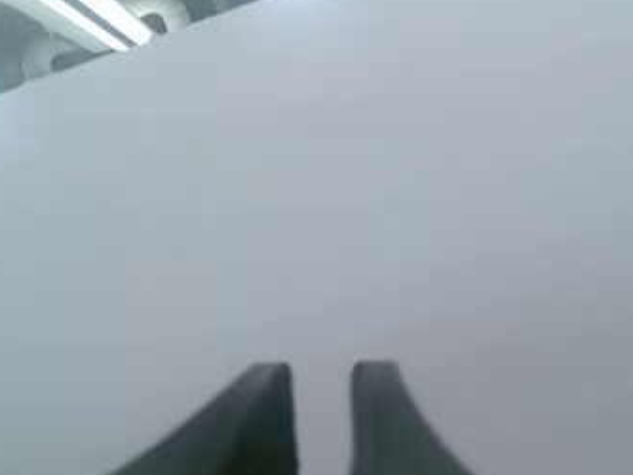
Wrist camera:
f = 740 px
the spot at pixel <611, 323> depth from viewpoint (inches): 18.7
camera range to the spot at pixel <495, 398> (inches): 19.0
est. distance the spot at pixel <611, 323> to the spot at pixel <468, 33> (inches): 8.4
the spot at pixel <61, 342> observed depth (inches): 19.6
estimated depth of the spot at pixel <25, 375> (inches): 19.8
